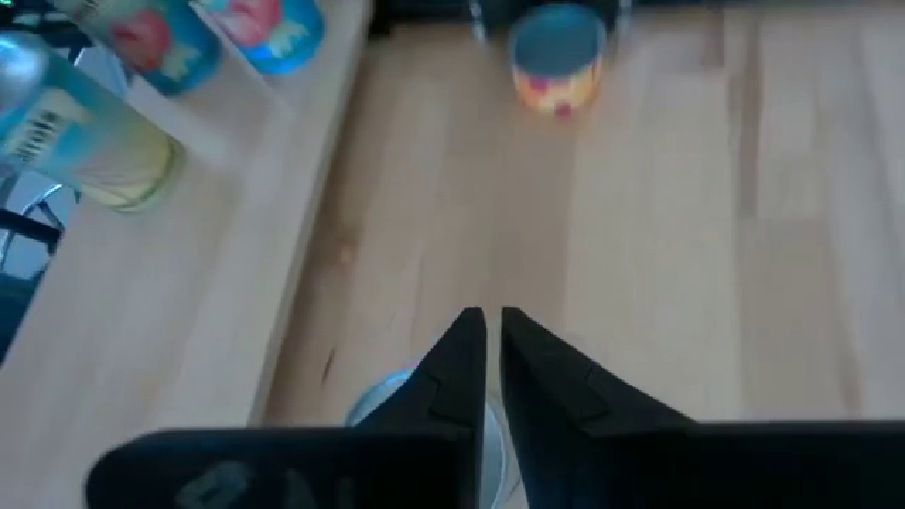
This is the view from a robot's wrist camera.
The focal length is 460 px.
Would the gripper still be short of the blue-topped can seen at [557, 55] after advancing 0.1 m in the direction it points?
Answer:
yes
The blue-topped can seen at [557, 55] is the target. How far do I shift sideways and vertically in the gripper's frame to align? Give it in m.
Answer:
Go 0.061 m to the right and 0.071 m up.
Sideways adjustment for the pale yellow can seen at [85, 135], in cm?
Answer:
My estimate is 22.6 cm to the left.
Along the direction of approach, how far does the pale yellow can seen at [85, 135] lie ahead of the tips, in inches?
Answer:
Still 7.0 in.
